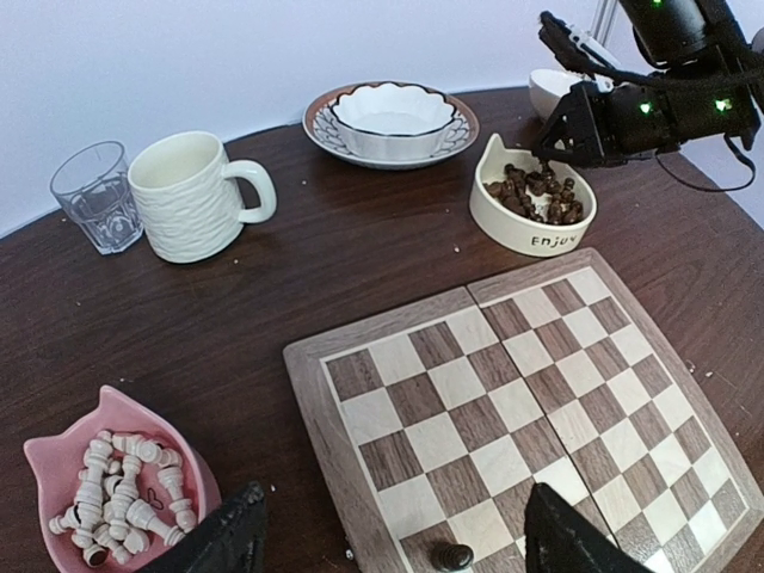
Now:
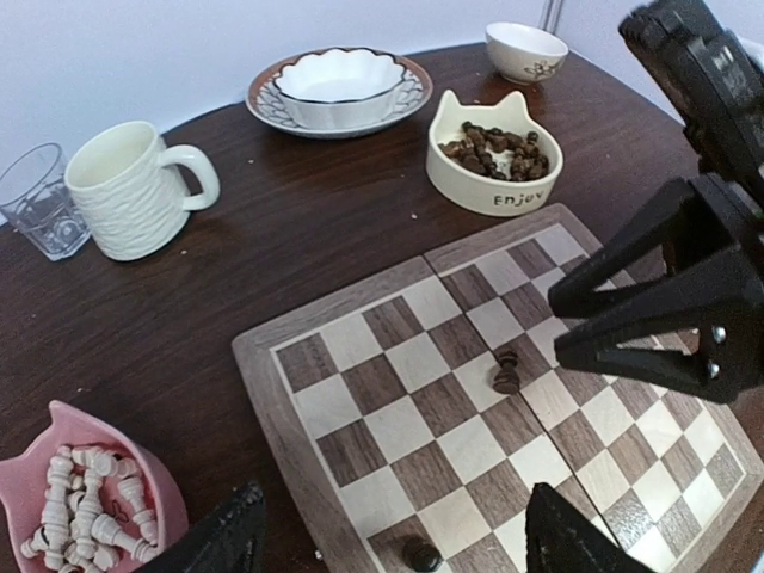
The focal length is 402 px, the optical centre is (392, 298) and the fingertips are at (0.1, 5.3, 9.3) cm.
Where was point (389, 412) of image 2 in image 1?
[428, 426]
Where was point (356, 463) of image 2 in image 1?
[394, 470]
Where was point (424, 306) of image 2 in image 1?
[465, 332]
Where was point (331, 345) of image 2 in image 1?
[378, 361]
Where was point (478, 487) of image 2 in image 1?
[504, 500]
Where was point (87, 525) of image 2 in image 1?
[123, 508]
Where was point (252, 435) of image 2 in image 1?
[294, 438]
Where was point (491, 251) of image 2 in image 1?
[527, 287]
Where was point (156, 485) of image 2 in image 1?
[201, 476]
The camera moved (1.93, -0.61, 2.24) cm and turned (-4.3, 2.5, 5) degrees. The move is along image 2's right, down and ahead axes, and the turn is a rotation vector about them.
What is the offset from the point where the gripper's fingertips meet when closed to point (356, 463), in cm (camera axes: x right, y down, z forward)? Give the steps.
In image 1: (394, 470)
Lens distortion: too large to triangulate
Estimated depth ≈ 20.6 cm
Right of the camera ≈ -2.0 cm
Down from the camera ≈ 9.0 cm
From the fingertips = (right, down, depth) − fingertips = (-2.0, 9.0, 20.6) − (0.1, 5.3, 9.3) = (-2.1, 3.7, 11.3) cm
Between the fingers? no
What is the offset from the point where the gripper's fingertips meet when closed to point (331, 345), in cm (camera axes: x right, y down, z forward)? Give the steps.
In image 1: (378, 361)
Lens distortion: small
Without the rotation = (378, 361) rotated by (4.3, -2.5, -5) degrees = (365, 332)
Shift in x = 365 − 331 = 34 px
Pixels from centre = 365 − 392 = -27 px
Depth = (focal length × move right − pixels from centre × move ahead) ÷ shift = (402 × 1.93 − (-27) × 2.24) ÷ 34 = (775.86 − (-60.48)) ÷ 34 = 836.34 ÷ 34 = 24.6 cm
Right of the camera = (x − centre x) × depth ÷ focal length = (331 − 392) × 24.6 ÷ 402 = -3.7 cm
Down from the camera = (y − centre y) × depth ÷ focal length = (345 − 298) × 24.6 ÷ 402 = 2.9 cm
From the fingertips = (right, down, depth) − fingertips = (-3.7, 2.9, 24.6) − (0.1, 5.3, 9.3) = (-3.8, -2.4, 15.3) cm
Between the fingers? no
